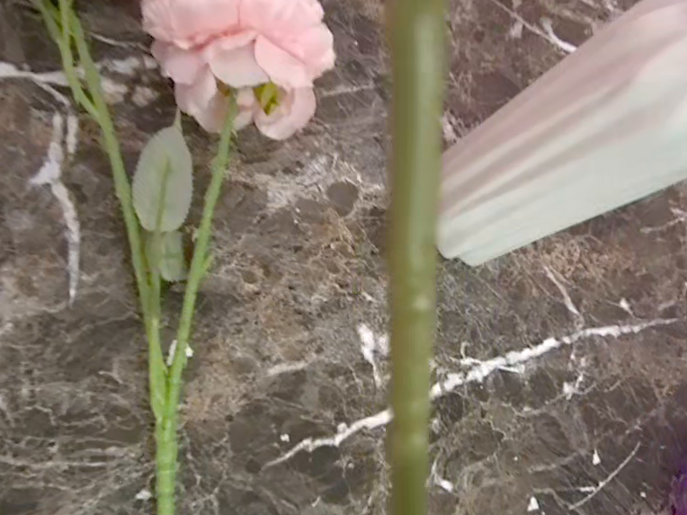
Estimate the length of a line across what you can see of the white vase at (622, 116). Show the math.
True size ≈ 5.6 cm
Edge pixels: (583, 45), (662, 189)
Apparent size = sqrt((662 - 583)^2 + (189 - 45)^2) = 164 px
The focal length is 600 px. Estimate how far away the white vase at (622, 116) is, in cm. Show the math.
Distance from the camera = focal length * true size / apparent size = 600 * 5.6 / 164 = 20.5 cm
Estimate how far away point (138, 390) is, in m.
0.236
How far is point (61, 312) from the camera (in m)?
0.229
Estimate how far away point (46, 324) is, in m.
0.226
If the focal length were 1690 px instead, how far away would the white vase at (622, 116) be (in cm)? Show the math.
Distance from the camera = focal length * true size / apparent size = 1690 * 5.6 / 164 = 57.7 cm
